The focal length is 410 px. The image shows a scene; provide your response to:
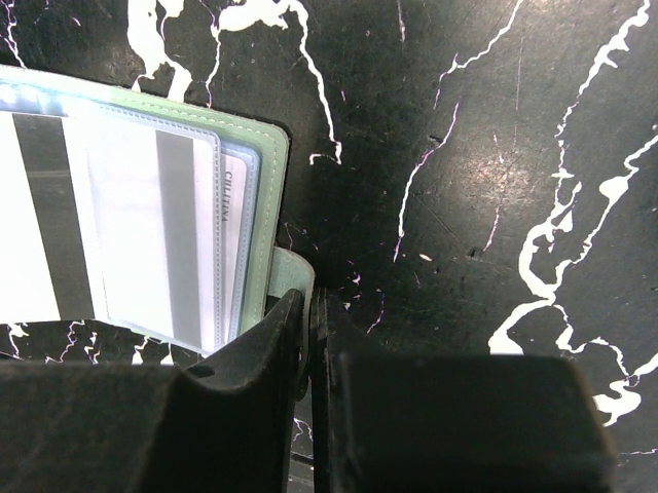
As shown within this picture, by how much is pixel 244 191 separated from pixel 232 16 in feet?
0.160

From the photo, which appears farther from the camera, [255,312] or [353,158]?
[255,312]

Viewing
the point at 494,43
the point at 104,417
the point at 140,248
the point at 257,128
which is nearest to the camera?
the point at 104,417

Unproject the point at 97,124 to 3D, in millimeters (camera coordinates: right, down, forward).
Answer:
(-72, -39, 125)

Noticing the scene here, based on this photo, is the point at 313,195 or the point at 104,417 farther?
the point at 313,195

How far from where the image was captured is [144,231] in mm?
141

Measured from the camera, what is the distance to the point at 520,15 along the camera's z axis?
9.8cm

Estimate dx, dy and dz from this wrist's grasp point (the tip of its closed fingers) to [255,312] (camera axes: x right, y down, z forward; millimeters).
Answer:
(-20, 7, 4)

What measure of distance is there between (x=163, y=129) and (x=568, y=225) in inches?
4.98

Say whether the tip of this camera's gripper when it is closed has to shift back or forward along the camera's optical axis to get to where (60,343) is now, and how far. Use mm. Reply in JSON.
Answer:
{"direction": "forward", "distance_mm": 46}

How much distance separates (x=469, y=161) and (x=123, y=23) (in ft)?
0.351

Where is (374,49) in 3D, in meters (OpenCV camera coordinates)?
(0.012, -0.053, 0.107)

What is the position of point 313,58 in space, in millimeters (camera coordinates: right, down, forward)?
(-5, -53, 111)

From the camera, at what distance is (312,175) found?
0.128 metres

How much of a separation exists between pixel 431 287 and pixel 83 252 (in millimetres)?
129

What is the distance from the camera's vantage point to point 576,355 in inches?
5.76

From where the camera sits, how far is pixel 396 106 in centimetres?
11.3

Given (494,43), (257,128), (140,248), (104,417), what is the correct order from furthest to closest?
(140,248) → (257,128) → (494,43) → (104,417)

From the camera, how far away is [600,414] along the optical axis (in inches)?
1.22

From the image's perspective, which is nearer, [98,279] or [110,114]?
[110,114]

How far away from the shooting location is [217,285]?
147 millimetres

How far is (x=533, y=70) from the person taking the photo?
0.103 m

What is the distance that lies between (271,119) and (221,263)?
0.053 m

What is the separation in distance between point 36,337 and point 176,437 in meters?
0.207

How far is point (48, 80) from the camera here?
125 millimetres

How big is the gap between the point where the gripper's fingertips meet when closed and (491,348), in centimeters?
7.2

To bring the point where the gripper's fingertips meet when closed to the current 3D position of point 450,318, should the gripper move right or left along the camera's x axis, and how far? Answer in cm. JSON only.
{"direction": "right", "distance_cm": 5.2}
